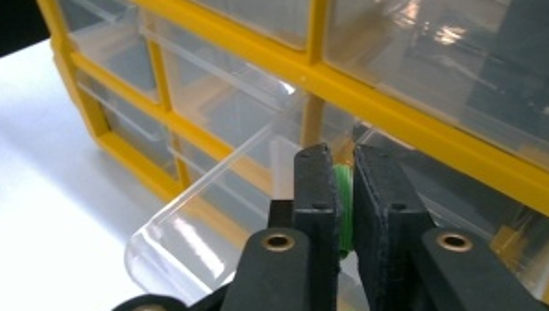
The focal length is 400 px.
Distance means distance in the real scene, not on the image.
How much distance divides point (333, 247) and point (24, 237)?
1.215 ft

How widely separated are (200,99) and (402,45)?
0.151 meters

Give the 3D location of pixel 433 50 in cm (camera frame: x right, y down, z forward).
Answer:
(5.7, -3.7, 13.9)

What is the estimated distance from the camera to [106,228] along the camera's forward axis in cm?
37.3

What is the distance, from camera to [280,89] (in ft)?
0.653

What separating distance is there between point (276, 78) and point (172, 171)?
0.201 meters

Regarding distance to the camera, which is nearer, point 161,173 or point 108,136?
point 161,173

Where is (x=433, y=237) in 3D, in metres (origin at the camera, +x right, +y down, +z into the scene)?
(0.029, 0.015, 0.070)

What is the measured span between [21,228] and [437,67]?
1.240 feet

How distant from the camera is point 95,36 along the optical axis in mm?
313

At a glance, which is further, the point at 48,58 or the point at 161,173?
the point at 48,58

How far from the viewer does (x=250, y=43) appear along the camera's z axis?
19.3 cm

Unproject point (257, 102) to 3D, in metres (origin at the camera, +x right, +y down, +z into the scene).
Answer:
(-0.009, -0.029, 0.221)

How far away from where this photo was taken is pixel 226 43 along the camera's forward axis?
203 mm

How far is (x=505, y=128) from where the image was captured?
0.446ft

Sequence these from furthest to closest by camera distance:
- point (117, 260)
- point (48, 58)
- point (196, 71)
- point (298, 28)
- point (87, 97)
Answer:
point (48, 58) → point (87, 97) → point (117, 260) → point (196, 71) → point (298, 28)

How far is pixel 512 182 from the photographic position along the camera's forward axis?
138 mm

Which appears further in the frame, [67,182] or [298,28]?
[67,182]

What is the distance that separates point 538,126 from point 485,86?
2.2 centimetres

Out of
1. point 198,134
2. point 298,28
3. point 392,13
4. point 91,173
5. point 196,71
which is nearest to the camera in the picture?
point 392,13

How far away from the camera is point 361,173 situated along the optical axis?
9.3cm

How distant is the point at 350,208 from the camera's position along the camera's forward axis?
0.102 m

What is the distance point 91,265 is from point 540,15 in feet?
1.167
